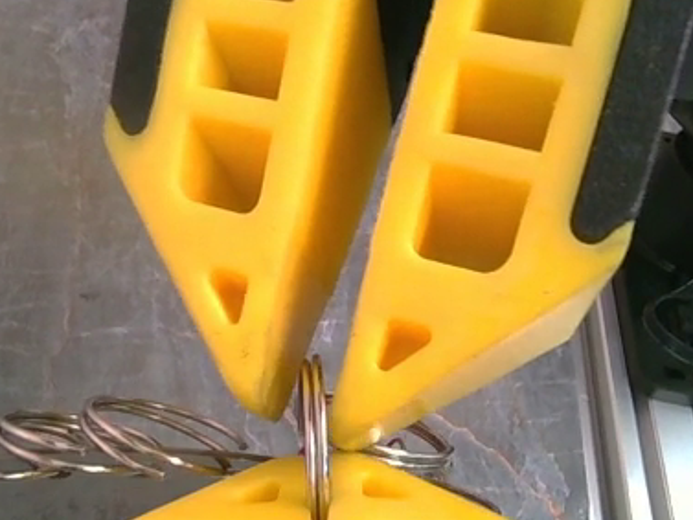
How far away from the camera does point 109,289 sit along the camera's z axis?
0.33 metres

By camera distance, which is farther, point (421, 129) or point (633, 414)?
point (633, 414)

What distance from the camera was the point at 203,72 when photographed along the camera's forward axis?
0.08m

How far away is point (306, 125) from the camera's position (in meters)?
0.08

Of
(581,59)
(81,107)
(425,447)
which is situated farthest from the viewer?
(81,107)

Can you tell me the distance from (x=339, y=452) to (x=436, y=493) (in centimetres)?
1.4

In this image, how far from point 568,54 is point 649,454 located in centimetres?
30.2

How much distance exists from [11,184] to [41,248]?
4.5cm

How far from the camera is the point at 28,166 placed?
1.186 ft

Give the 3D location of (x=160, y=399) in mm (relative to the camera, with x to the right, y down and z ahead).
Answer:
(-77, 58, 299)

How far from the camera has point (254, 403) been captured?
0.08 m

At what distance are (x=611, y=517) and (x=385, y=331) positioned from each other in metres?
0.27

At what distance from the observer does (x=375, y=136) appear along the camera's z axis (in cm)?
11.2

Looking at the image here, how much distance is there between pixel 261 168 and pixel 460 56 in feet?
0.09

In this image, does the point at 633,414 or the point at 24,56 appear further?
the point at 24,56

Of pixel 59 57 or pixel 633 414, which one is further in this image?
pixel 59 57

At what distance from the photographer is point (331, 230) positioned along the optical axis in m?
0.10

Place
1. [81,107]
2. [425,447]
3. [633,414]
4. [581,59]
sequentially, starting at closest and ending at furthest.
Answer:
[581,59]
[425,447]
[633,414]
[81,107]

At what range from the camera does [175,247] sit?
0.08 m

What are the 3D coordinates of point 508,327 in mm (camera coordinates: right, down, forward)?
(16, 7, 75)

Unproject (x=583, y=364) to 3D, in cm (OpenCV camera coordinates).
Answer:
(11.3, 5.0, 35.5)

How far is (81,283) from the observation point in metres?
0.33

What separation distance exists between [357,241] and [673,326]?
0.529 ft
